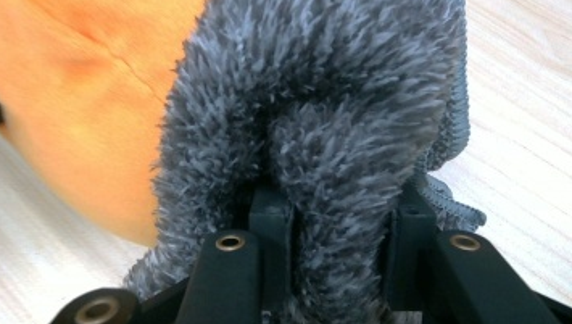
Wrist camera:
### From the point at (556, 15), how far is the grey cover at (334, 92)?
207 millimetres

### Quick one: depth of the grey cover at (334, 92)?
71 millimetres

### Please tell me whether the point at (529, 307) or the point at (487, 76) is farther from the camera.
the point at (487, 76)

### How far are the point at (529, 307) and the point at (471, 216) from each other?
91 millimetres

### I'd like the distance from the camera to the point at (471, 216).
134 millimetres

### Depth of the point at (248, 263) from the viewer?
65 millimetres

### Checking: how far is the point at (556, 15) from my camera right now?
198 millimetres

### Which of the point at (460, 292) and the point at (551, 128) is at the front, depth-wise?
the point at (460, 292)

